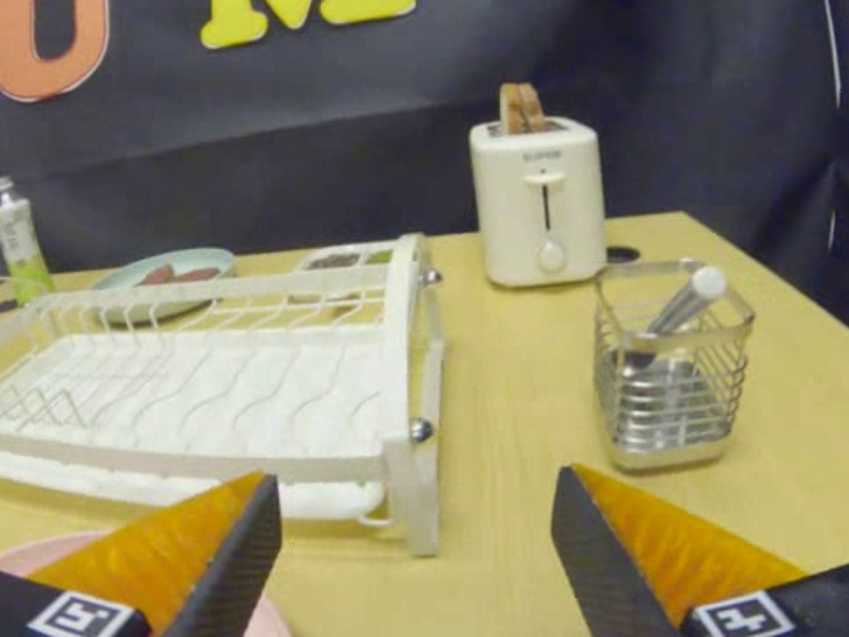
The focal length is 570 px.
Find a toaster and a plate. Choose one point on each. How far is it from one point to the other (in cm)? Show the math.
Toaster: pixel (535, 171), depth ≈ 51.3 cm
Plate: pixel (200, 258), depth ≈ 81.2 cm
Difference across the image ≈ 45.1 cm
Depth difference = 81.2 - 51.3 = 29.9 cm
Distance = √(difference across the image² + depth difference²) = √(45.1² + 29.9²) = 54.1 cm
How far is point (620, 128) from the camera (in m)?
0.82
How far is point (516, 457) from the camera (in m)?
0.32
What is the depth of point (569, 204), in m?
0.52
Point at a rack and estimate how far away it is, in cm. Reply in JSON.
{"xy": [146, 390], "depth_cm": 41.5}
